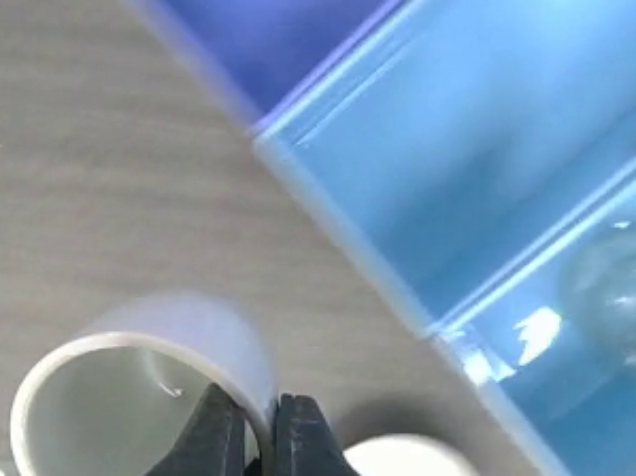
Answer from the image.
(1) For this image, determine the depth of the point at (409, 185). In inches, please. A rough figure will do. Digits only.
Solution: 12
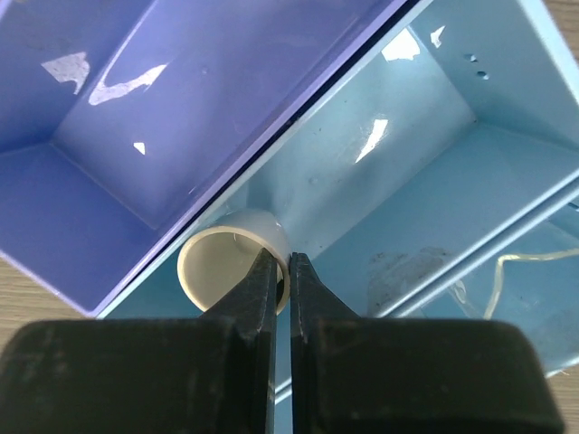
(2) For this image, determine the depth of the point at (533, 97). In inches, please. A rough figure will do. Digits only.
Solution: 5
